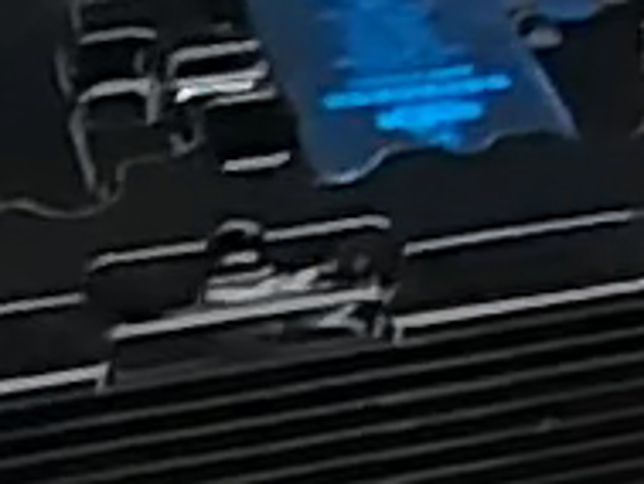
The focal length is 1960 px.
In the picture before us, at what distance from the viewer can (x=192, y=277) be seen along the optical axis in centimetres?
28.2

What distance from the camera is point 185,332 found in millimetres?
284

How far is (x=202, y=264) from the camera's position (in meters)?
0.282

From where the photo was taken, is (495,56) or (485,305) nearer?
(485,305)

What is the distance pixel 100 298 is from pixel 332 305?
0.035 m

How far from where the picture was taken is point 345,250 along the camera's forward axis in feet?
0.939

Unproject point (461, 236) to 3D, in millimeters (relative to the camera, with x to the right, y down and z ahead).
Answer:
(20, -1, 286)

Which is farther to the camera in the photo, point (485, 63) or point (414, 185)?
point (485, 63)

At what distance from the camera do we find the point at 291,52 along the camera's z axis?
0.333 metres

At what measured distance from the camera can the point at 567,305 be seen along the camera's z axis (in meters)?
0.297

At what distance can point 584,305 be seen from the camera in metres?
0.297

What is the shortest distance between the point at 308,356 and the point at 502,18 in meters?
0.083

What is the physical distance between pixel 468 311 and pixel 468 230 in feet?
0.044

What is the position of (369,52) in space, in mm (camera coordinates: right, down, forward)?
(8, -32, 334)

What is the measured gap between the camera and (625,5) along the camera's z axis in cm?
35.4

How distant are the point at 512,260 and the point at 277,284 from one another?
35 millimetres

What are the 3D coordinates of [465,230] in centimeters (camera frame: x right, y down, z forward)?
(2.1, -0.2, 28.7)

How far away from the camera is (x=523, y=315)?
29.6 cm

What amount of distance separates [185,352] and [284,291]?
17mm
